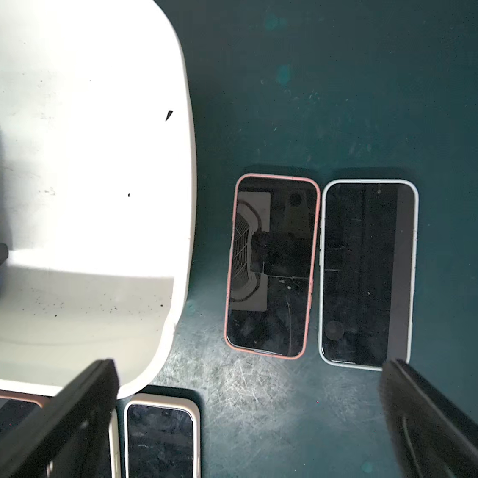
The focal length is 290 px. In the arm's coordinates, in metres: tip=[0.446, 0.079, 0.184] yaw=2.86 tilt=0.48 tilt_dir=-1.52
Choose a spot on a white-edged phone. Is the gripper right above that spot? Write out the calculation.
White-edged phone: at (367, 273)
Spot straight below the gripper: (273, 276)
Offset right in the picture ~ 0.082 m
Offset up in the picture ~ 0.005 m
Picture right, in the arm's axes = (cos(yaw), sin(yaw)) = (cos(2.86), sin(2.86)) = (-0.961, 0.278)
Picture up, in the arm's axes = (-sin(yaw), cos(yaw)) = (-0.278, -0.961)
Move = offset right * picture right + offset up * picture up = 0.082 * (-0.961, 0.278) + 0.005 * (-0.278, -0.961) = (-0.080, 0.018) m
New position = tip + move = (0.446, 0.079) + (-0.080, 0.018) = (0.366, 0.097) m
Length of the move = sqrt((-0.080)**2 + 0.018**2) = 0.082 m
Lined up (within 0.02 m)? 0.082 >= 0.02, so no
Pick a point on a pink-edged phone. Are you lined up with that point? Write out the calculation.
Pink-edged phone: at (270, 265)
Spot straight below the gripper: (273, 276)
Offset right in the picture ~ -0.003 m
Offset up in the picture ~ 0.010 m
Picture right, in the arm's axes = (cos(yaw), sin(yaw)) = (cos(2.86), sin(2.86)) = (-0.961, 0.278)
Picture up, in the arm's axes = (-sin(yaw), cos(yaw)) = (-0.278, -0.961)
Move = offset right * picture right + offset up * picture up = -0.003 * (-0.961, 0.278) + 0.010 * (-0.278, -0.961) = (0.000, -0.010) m
New position = tip + move = (0.446, 0.079) + (0.000, -0.010) = (0.446, 0.069) m
Length of the move = sqrt(0.000**2 + (-0.010)**2) = 0.010 m
Lined up (within 0.02 m)? 0.010 < 0.02, so yes
